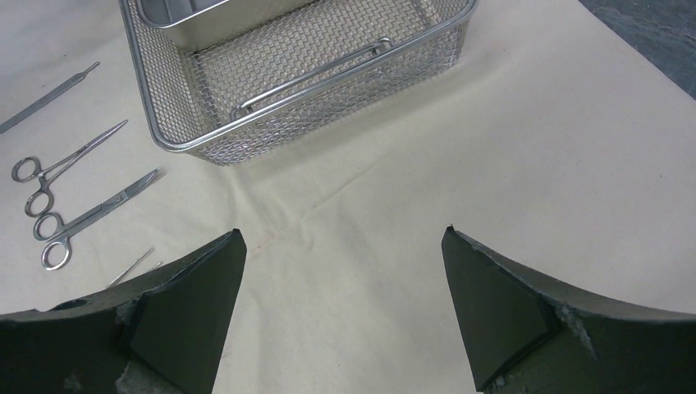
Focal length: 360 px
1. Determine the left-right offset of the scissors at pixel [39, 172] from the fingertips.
11.7 inches to the left
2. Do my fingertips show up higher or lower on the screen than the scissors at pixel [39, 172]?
lower
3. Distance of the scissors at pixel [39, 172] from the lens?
13.5 inches
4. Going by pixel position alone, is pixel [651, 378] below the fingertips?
yes
